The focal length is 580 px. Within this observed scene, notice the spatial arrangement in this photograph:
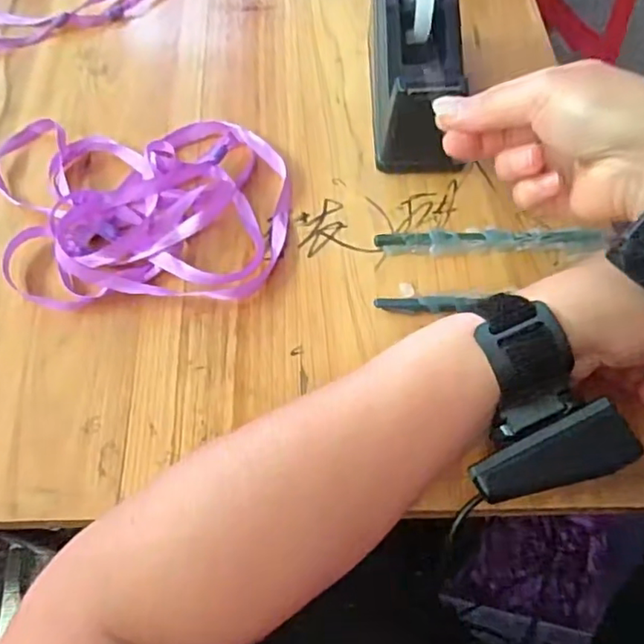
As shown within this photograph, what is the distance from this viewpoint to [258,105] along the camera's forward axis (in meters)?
0.441

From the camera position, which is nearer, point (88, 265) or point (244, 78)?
point (88, 265)

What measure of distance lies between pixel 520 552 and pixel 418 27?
27.27 inches

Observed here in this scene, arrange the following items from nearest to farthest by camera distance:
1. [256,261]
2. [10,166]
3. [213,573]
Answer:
[213,573] → [256,261] → [10,166]

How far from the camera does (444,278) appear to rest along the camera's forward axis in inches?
14.20

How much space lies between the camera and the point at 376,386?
0.255m

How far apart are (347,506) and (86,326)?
0.200 metres

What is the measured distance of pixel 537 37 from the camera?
0.455 metres

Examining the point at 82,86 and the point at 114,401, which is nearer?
the point at 114,401

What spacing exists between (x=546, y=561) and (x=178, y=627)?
2.361ft

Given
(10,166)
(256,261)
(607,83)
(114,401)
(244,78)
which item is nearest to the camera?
(607,83)

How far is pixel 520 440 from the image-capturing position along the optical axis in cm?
26.2

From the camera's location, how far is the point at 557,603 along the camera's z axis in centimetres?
79.7

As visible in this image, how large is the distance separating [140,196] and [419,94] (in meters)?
0.190

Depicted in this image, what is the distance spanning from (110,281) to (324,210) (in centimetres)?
14.5

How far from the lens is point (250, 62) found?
1.534 ft

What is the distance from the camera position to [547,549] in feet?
2.652

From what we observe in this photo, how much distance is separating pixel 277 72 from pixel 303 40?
0.044 metres

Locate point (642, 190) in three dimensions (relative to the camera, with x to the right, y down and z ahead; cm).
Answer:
(14.9, -6.1, 27.3)

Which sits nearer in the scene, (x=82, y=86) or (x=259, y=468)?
(x=259, y=468)

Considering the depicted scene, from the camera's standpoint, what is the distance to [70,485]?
0.304 meters

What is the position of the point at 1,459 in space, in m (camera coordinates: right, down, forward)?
(-0.173, 0.074, 0.313)

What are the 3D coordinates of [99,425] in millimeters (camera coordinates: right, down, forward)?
(-123, 57, 321)
